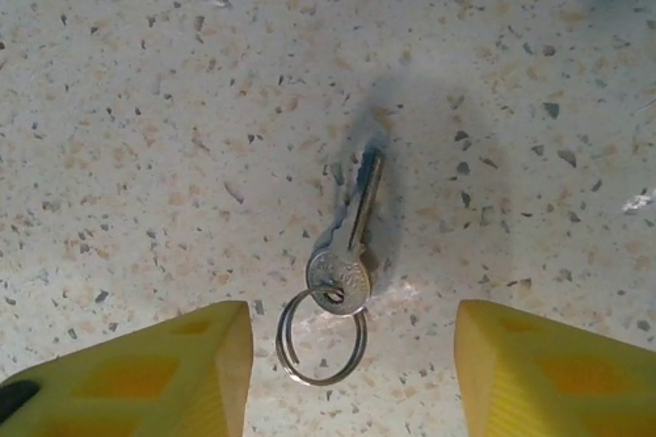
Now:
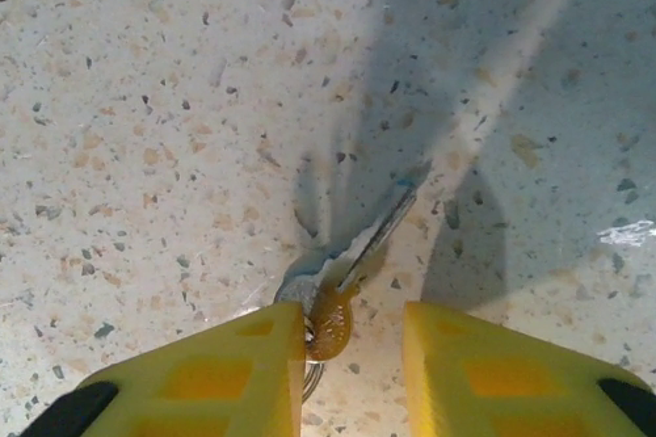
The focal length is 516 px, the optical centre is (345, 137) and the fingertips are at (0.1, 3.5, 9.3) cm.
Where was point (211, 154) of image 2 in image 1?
[160, 146]
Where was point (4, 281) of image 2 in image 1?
[26, 264]
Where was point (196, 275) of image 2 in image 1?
[162, 243]
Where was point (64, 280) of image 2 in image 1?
[68, 258]
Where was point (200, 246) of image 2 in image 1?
[161, 220]
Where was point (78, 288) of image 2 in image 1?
[79, 263]
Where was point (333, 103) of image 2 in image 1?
[240, 97]
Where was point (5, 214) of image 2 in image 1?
[21, 211]
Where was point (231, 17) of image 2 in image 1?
[160, 41]
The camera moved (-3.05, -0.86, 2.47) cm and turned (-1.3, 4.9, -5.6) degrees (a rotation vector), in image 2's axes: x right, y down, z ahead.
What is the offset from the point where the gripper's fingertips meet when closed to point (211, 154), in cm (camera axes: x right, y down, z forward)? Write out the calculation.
Match in image 1: (160, 146)
Lens distortion: small
With the camera's turn undone = (160, 146) rotated by (1.3, -4.9, 5.6) degrees = (109, 113)
Disparity in x = 109 − 211 = -102 px
Pixels from centre = 109 − 345 = -236 px
Depth = (focal length × move right − pixels from centre × move ahead) / disparity = (516 × (-3.05) − (-236) × 2.47) / (-102) = (-1573.8 − (-582.92)) / (-102) = -990.88 / (-102) = 9.7 cm
Right of the camera = (x − centre x) × depth / focal length = (211 − 345) × 9.7 / 516 = -2.5 cm
Down from the camera = (y − centre y) × depth / focal length = (154 − 137) × 9.7 / 516 = 0.3 cm
Offset = (right, down, depth) − fingertips = (-2.5, 0.3, 9.7) − (0.1, 3.5, 9.3) = (-2.6, -3.2, 0.4) cm
Between the fingers? no
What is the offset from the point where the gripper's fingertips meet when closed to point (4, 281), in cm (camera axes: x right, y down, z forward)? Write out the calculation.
Match in image 1: (26, 264)
Lens distortion: small
With the camera's turn undone = (26, 264) rotated by (1.3, -4.9, 5.6) degrees = (-48, 223)
Disparity in y = 223 − 281 = -58 px
Pixels from centre = 223 − 137 = 86 px
Depth = (focal length × move down − pixels from centre × move ahead) / disparity = (516 × (-0.86) − 86 × 2.47) / (-58) = (-443.76 − 212.42) / (-58) = -656.18 / (-58) = 11.3 cm
Right of the camera = (x − centre x) × depth / focal length = (4 − 345) × 11.3 / 516 = -7.5 cm
Down from the camera = (y − centre y) × depth / focal length = (281 − 137) × 11.3 / 516 = 3.2 cm
Offset = (right, down, depth) − fingertips = (-7.5, 3.2, 11.3) − (0.1, 3.5, 9.3) = (-7.6, -0.3, 2.0) cm
Between the fingers? no
